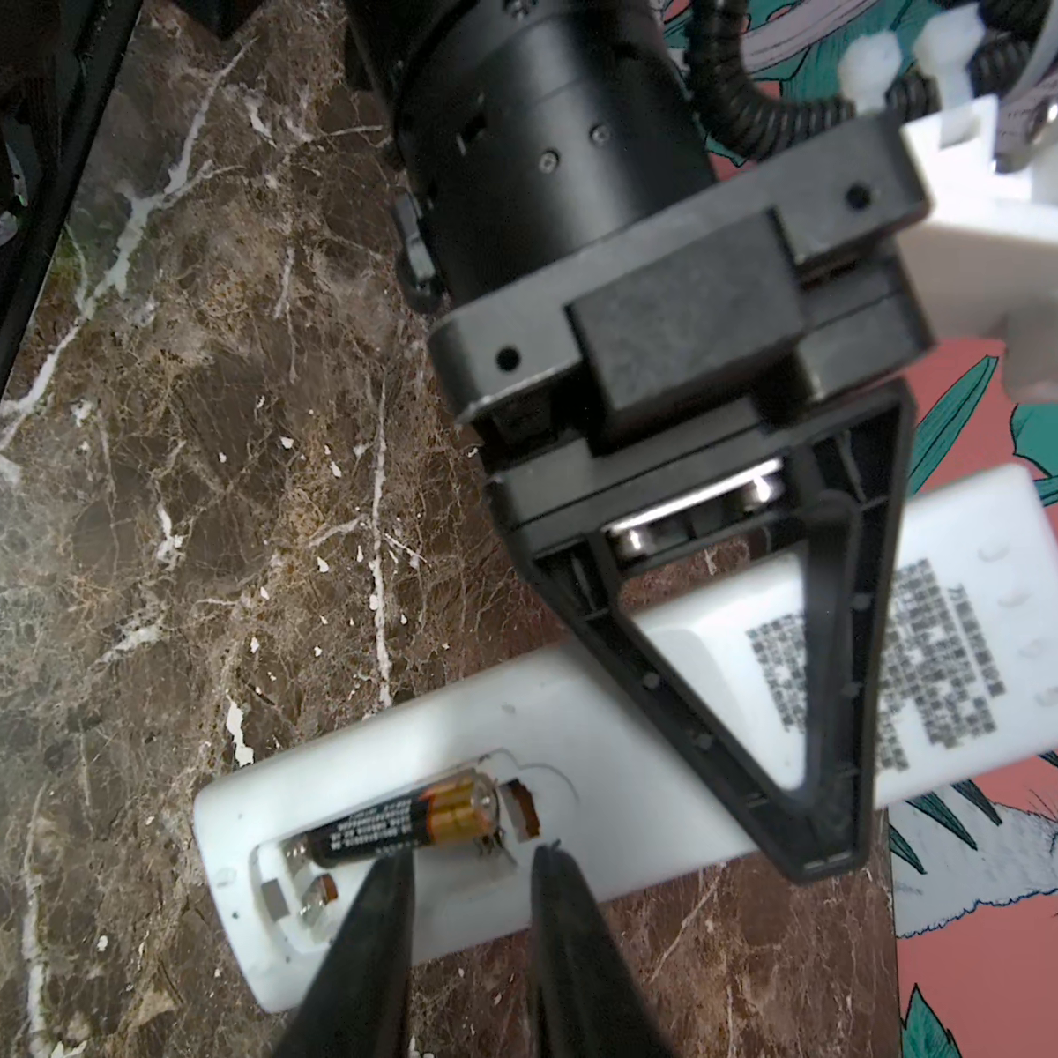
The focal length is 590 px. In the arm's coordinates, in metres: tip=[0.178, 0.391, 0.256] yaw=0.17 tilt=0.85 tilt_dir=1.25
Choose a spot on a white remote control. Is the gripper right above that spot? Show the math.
White remote control: pixel (621, 777)
Where the gripper would land: (235, 767)
Offset right in the picture ≈ 0.037 m
Offset up in the picture ≈ 0.014 m
Picture right, in the arm's axes = (cos(yaw), sin(yaw)) = (cos(0.17), sin(0.17)) = (0.986, 0.169)
Picture up, in the arm's axes = (-sin(yaw), cos(yaw)) = (-0.169, 0.986)
Move = offset right * picture right + offset up * picture up = 0.037 * (0.986, 0.169) + 0.014 * (-0.169, 0.986) = (0.034, 0.020) m
Target = tip + move = (0.178, 0.391) + (0.034, 0.020) = (0.212, 0.411) m
Distance to move = sqrt(0.034^2 + 0.020^2) = 0.039 m
Lined up (within 0.02 m)? 0.039 >= 0.02, so no
